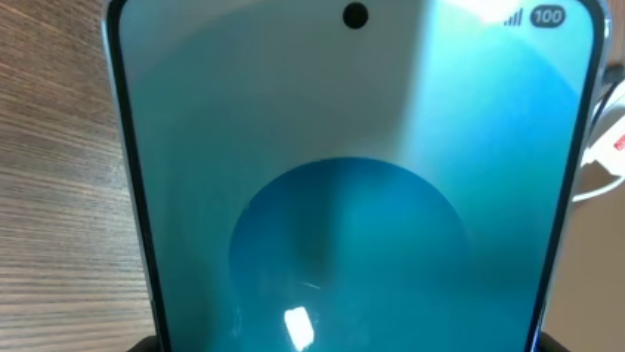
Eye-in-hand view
What depth does the camera see the phone near (352, 206) at, in mm? Reply in plain English.
=> The range from the camera to the phone near (352, 206) is 77 millimeters.
Distance of pixel (537, 142) from the lens, in mm? Reply in plain English.
=> The depth at pixel (537, 142) is 71 millimeters.
what is distance of pixel (557, 96) to the camera
(in mm) Reply in plain English.
=> The depth of pixel (557, 96) is 69 millimeters.
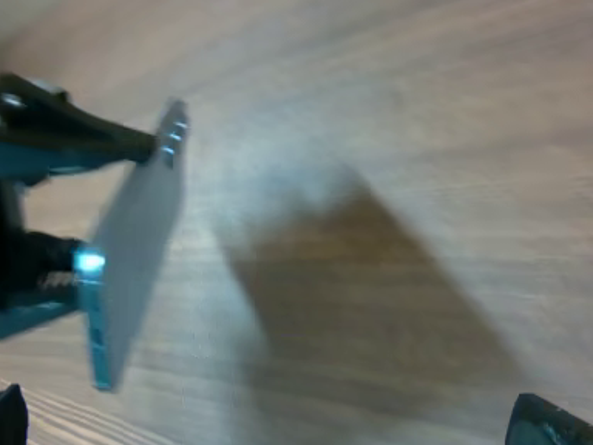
What depth does the camera see the phone near (136, 243) at, in mm? Reply in plain English.
=> The range from the camera to the phone near (136, 243) is 190 millimeters.
Distance of pixel (561, 414) from the lens, in mm? Reply in plain English.
=> The depth at pixel (561, 414) is 83 millimeters.
what is distance of pixel (414, 382) to the camera
(in mm) Reply in plain English.
=> The depth of pixel (414, 382) is 240 millimeters.
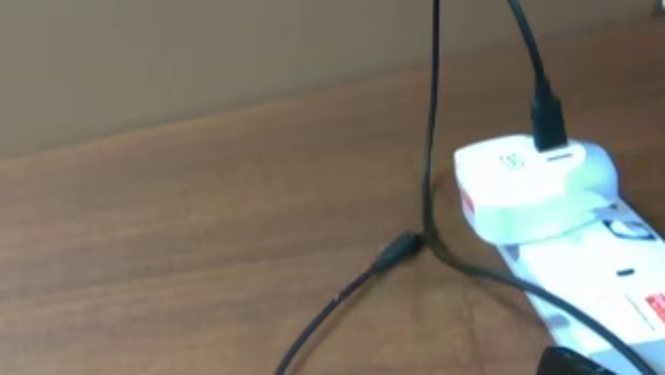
What depth does the camera see the socket near (631, 301) at, in mm? Reply in plain English.
=> The range from the camera to the socket near (631, 301) is 325 millimeters.
Distance of pixel (365, 37) from the lens, in mm? Reply in plain English.
=> The depth at pixel (365, 37) is 607 millimeters.
what is distance of the charger near (521, 190) to the camera
(in mm) Reply in plain English.
=> The depth of the charger near (521, 190) is 351 millimeters.
